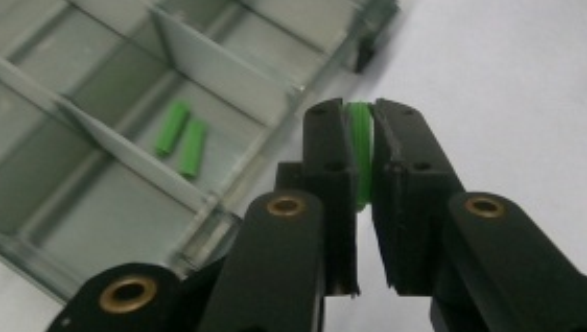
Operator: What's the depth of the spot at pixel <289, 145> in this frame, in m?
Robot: 0.20 m from the camera.
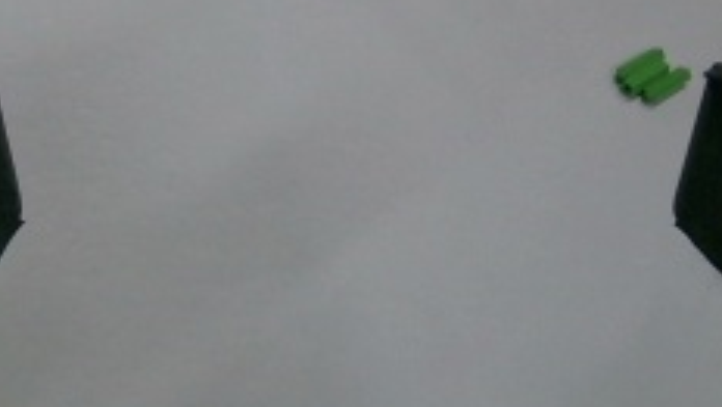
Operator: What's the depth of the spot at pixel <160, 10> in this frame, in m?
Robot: 0.24 m from the camera.
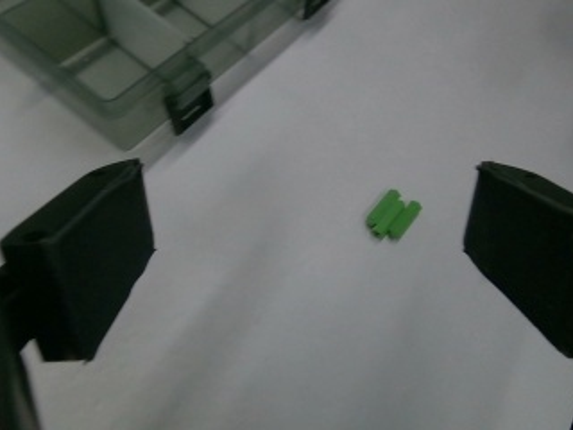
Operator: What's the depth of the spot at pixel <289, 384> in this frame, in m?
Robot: 0.16 m from the camera.
